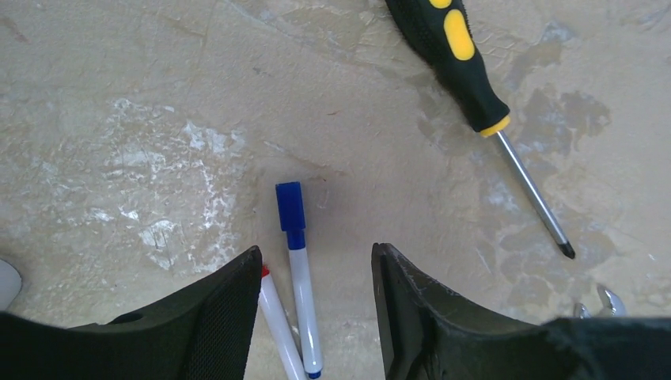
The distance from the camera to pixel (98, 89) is 6 inches.
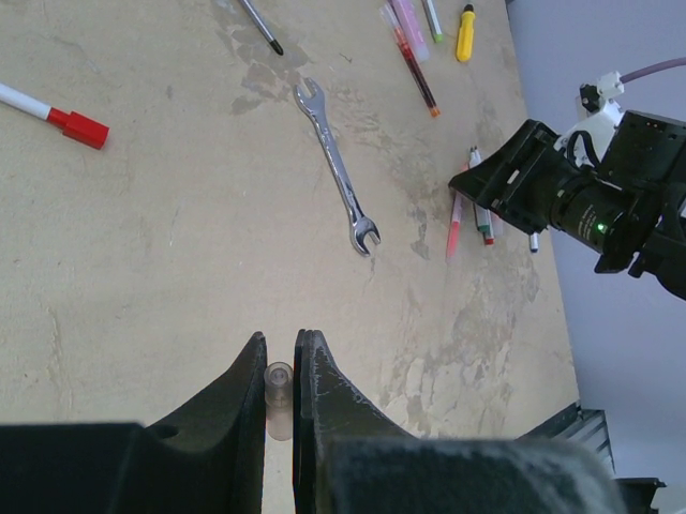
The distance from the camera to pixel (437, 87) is 23 inches.
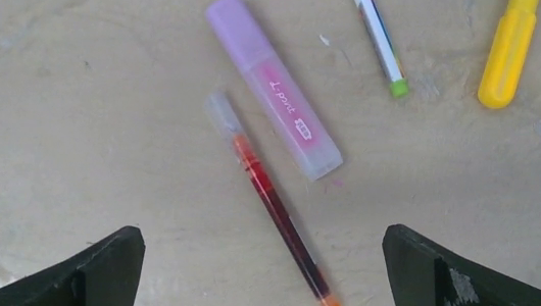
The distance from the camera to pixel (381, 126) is 10 inches.
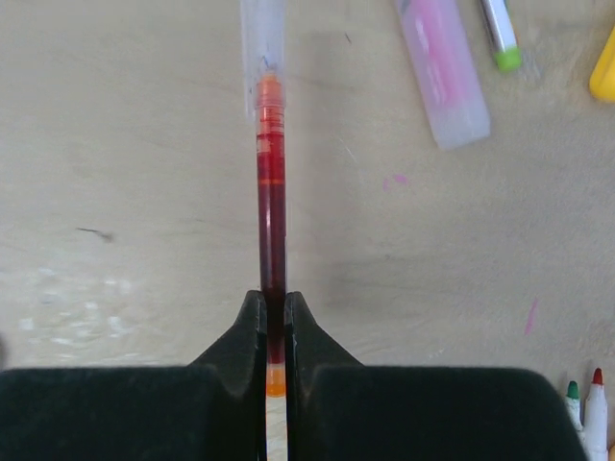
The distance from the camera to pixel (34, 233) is 7 inches.
